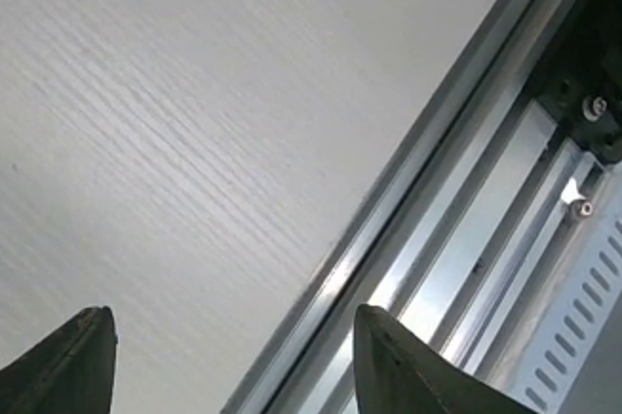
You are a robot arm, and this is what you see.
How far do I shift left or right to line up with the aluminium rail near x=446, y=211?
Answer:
Right by 104 millimetres.
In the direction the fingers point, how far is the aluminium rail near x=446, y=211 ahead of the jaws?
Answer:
Around 160 millimetres.
